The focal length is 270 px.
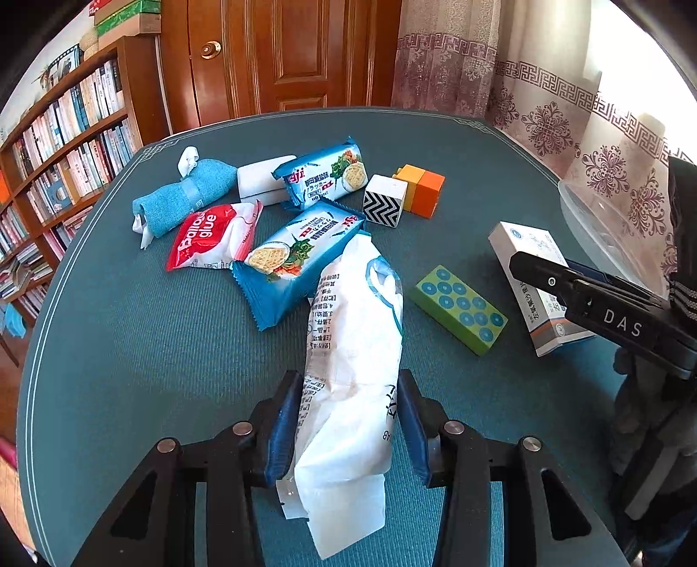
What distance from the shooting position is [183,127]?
68.6 centimetres

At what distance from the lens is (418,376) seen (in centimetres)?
14.2

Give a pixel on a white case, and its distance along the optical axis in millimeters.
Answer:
(262, 179), 200 millimeters

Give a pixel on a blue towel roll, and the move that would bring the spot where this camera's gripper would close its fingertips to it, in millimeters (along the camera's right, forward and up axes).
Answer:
[179,201], offset (-150, 56, 127)

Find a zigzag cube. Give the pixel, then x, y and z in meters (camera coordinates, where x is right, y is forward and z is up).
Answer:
(386,201), at (0.027, 0.191, 0.080)

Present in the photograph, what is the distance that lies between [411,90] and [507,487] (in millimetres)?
809

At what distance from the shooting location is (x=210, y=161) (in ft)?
0.669

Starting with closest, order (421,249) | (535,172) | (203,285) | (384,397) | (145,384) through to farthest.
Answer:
(384,397) → (145,384) → (203,285) → (421,249) → (535,172)

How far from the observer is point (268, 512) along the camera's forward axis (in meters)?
0.095

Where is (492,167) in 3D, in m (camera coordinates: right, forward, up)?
(0.203, 0.309, 0.200)

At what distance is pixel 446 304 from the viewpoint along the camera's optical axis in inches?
5.99

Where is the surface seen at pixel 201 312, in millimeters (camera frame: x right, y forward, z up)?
(-98, 157, -4)

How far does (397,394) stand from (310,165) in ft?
0.562

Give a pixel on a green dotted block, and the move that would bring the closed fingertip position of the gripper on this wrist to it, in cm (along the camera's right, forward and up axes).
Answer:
(460,308), offset (6.5, 2.1, 3.4)

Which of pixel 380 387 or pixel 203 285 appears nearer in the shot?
pixel 380 387

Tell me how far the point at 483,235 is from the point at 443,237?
4.4cm

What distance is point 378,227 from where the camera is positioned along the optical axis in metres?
0.209

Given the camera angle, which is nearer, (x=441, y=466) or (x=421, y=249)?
(x=441, y=466)

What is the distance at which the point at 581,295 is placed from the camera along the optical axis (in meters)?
0.086

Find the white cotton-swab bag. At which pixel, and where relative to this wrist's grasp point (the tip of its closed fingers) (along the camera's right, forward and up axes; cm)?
(353, 349), offset (0.1, -3.5, 1.9)

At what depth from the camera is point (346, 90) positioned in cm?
74.0

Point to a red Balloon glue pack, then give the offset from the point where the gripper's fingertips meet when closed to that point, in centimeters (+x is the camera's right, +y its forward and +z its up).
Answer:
[209,238], offset (-9.6, 3.1, 8.1)

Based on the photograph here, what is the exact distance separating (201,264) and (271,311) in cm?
7.1
